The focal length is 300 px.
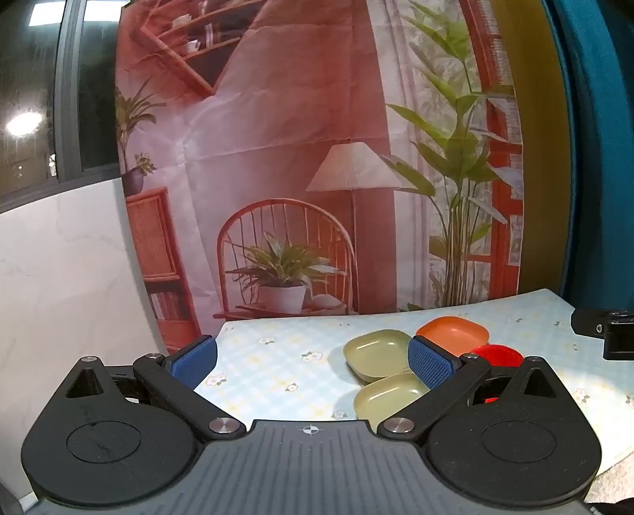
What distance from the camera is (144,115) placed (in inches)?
24.41

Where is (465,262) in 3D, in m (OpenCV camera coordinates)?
(0.407, -0.009, 0.740)

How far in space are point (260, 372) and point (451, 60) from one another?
33.92 inches

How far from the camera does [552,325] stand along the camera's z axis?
52.8 cm

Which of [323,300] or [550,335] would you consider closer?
[550,335]

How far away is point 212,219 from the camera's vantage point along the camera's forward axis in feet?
2.360

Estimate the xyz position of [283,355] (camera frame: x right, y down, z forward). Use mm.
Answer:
(-73, 189, 596)

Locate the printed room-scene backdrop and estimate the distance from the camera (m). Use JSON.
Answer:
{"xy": [297, 159], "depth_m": 0.667}

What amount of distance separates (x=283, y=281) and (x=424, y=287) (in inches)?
15.21

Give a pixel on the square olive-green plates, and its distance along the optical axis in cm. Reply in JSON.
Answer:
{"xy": [377, 351], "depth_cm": 57.6}

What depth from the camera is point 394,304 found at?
0.802 meters

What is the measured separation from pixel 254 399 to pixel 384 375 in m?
0.238

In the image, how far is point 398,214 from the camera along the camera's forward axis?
70.9 centimetres

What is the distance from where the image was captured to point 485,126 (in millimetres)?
604

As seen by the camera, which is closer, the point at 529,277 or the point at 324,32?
the point at 324,32

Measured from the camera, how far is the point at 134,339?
91.8 cm

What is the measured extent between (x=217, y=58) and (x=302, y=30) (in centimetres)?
22.5

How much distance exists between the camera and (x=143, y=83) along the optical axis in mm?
588

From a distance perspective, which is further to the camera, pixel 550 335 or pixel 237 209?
pixel 237 209
